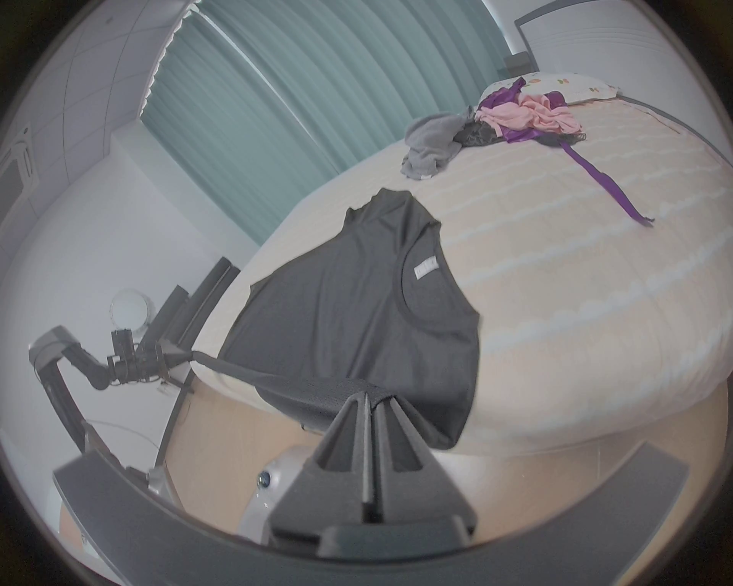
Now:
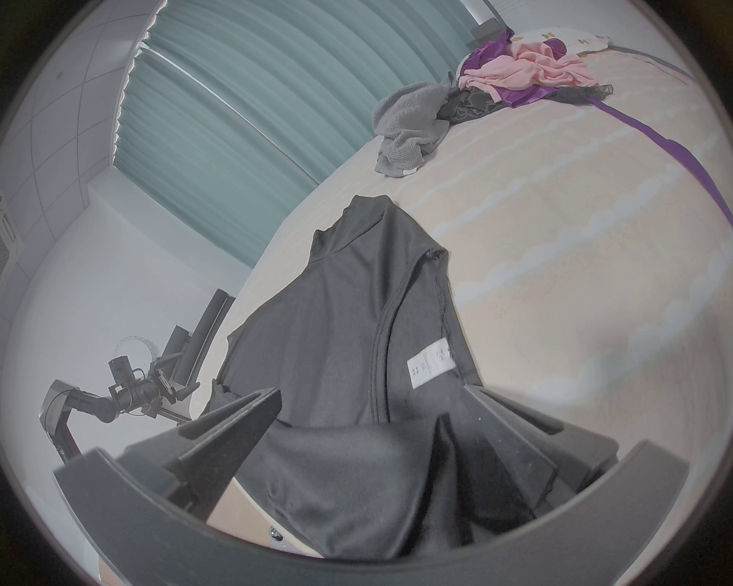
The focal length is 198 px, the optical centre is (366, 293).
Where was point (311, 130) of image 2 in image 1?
[340, 122]
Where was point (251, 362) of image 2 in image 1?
[284, 296]
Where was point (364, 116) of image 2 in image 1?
[390, 117]
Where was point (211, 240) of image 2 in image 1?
[223, 209]
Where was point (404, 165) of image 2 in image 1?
[422, 172]
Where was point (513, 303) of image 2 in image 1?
[469, 244]
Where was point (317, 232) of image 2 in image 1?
[350, 209]
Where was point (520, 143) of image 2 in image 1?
[500, 170]
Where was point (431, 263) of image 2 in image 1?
[431, 227]
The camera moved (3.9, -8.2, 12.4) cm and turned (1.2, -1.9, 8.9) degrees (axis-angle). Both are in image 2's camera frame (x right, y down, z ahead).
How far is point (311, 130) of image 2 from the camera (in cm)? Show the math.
Same point in image 1: (340, 122)
Lens distortion: too large to triangulate
Depth by eye ≈ 120.7 cm
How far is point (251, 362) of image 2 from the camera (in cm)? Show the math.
Same point in image 1: (284, 296)
Lens distortion: too large to triangulate
Depth by eye ≈ 31.8 cm
